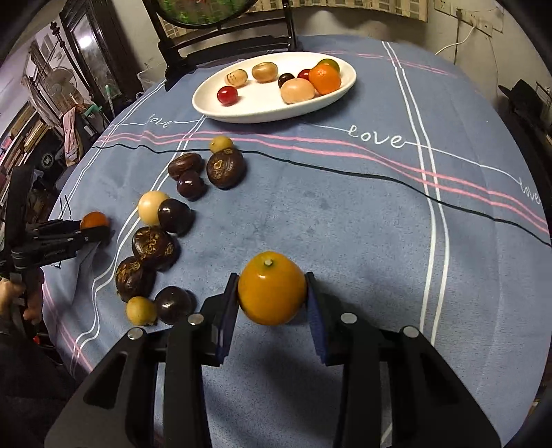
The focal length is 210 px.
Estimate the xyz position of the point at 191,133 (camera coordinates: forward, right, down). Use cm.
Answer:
(27.7, -12.1, -13.5)

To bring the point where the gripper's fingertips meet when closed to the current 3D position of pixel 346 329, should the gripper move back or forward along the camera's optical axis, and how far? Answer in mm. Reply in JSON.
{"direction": "back", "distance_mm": 58}

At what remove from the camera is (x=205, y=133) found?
26.9 cm

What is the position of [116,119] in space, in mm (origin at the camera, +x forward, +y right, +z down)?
(406, -430, -290)

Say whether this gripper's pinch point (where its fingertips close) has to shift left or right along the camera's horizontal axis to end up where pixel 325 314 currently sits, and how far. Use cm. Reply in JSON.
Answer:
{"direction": "right", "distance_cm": 2.1}

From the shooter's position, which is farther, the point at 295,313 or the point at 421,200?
the point at 421,200

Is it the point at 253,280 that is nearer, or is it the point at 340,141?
the point at 253,280

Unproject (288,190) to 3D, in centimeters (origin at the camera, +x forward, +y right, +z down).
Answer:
(19.2, 1.4, -3.2)

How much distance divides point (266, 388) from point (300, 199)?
6.09 inches

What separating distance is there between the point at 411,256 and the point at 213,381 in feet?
0.577

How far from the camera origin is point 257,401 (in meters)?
0.110

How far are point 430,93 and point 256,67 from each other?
29.3cm

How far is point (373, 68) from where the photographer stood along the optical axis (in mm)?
274

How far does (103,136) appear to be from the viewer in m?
0.378

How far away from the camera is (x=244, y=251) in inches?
6.72

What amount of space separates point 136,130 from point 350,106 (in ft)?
1.320

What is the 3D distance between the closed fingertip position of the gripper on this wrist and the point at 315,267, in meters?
0.037

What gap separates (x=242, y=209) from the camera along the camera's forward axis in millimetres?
193

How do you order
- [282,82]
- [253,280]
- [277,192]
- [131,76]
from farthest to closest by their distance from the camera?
[131,76] → [282,82] → [277,192] → [253,280]

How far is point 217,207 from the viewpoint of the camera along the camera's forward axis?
7.94 inches

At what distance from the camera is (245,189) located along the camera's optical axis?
0.205m

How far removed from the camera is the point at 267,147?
0.745ft

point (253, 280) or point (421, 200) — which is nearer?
point (253, 280)

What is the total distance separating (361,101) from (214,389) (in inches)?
13.95

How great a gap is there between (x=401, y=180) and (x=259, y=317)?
0.164m

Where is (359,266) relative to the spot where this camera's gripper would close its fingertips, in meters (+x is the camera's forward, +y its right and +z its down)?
(0.014, 0.061, -0.006)

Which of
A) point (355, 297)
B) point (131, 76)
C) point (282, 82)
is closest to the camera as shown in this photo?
point (355, 297)
